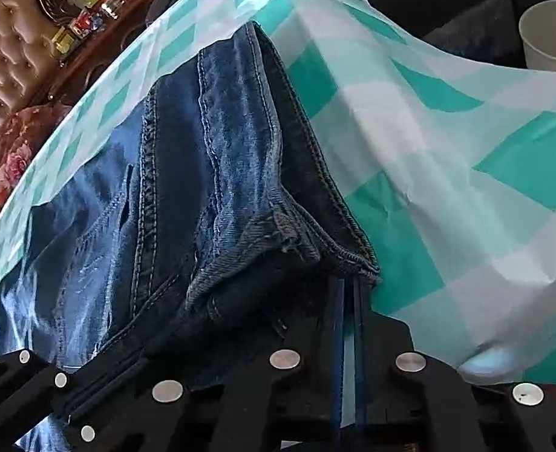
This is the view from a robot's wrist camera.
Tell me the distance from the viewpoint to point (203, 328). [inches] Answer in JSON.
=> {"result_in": 5.4}
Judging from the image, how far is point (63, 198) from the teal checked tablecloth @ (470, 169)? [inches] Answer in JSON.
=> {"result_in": 14.0}
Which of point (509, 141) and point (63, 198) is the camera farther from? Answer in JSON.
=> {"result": "point (63, 198)"}
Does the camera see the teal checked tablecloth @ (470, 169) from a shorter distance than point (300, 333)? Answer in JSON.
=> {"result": false}
